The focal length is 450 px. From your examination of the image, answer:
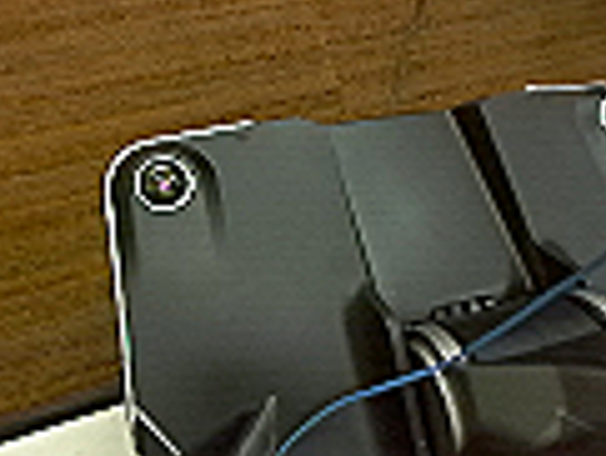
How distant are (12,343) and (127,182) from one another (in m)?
0.373

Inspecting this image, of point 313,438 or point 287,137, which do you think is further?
point 287,137

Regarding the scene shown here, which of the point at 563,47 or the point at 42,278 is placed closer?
the point at 42,278

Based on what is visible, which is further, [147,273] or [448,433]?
[147,273]

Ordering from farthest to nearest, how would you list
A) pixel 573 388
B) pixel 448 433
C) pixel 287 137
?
pixel 287 137 > pixel 448 433 > pixel 573 388

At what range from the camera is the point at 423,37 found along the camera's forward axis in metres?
0.855

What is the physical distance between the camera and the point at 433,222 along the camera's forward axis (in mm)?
503

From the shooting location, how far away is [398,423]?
384 millimetres

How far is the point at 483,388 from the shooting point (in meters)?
0.306

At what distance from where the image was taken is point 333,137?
52.2 centimetres

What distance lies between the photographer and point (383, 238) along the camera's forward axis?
1.604 feet

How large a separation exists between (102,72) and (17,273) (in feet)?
1.084

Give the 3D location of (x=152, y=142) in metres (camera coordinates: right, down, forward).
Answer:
(-0.147, -0.084, 0.458)

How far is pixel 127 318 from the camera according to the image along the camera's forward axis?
41.5 centimetres

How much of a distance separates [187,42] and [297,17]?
0.655ft

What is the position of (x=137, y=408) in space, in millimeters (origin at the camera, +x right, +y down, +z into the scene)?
(-138, 152, 395)

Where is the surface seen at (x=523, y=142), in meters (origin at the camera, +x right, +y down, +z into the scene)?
(0.261, -0.101, 0.519)

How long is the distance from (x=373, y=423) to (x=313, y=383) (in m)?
0.062

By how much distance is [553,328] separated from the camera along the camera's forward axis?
0.337m

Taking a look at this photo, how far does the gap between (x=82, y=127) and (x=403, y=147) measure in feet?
1.646

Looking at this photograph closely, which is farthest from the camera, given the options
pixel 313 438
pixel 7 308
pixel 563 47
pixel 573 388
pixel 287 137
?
pixel 563 47

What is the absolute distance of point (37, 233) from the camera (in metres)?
0.690

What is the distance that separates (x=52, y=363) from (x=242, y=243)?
0.400 m
